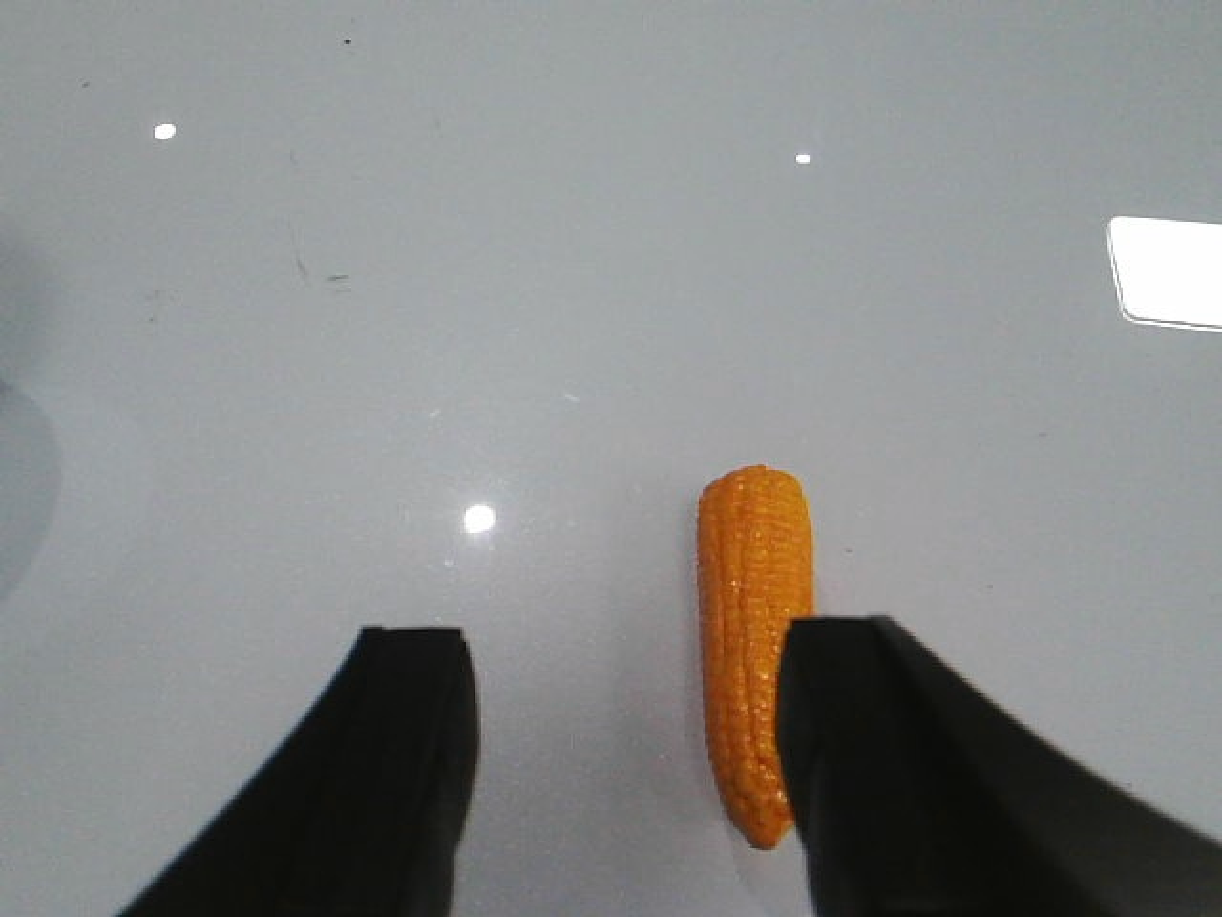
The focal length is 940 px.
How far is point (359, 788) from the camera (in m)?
0.084
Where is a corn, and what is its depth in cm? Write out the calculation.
Position in the image: (753, 533)
Endpoints: (753, 467), (763, 847)
Apparent span = √((763 − 753)² + (847 − 467)²) = 380 px
Physical span ≈ 13.4 cm
Depth = focal length × physical span ÷ apparent span = 940 × 13.4 ÷ 380 = 33.1 cm
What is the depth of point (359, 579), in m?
0.385
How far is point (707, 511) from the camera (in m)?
0.362
